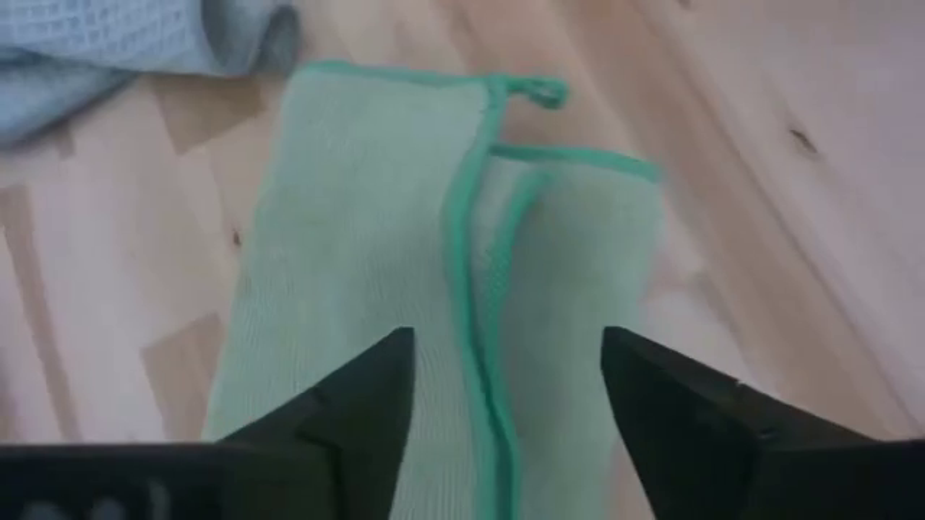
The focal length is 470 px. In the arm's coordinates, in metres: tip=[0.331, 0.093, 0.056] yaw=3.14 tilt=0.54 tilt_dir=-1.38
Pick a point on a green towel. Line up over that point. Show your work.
Green towel: pixel (432, 260)
Going straight down, the gripper lands at: (512, 341)
Gap right in the image ≈ -0.028 m
Gap up in the image ≈ 0.029 m
Image right, in the arm's axes = (cos(yaw), sin(yaw)) = (cos(3.14), sin(3.14)) = (-1.000, 0.002)
Image up, in the arm's axes = (-sin(yaw), cos(yaw)) = (-0.002, -1.000)
Move = gap right × image right + gap up × image up = -0.028 × (-1.000, 0.002) + 0.029 × (-0.002, -1.000) = (0.028, -0.029) m
Goal = tip + move = (0.331, 0.093) + (0.028, -0.029) = (0.359, 0.064) m
Distance to move = √(0.028² + (-0.029)²) = 0.040 m
Lined up already (within 0.02 m)? 0.040 ≥ 0.02, so no
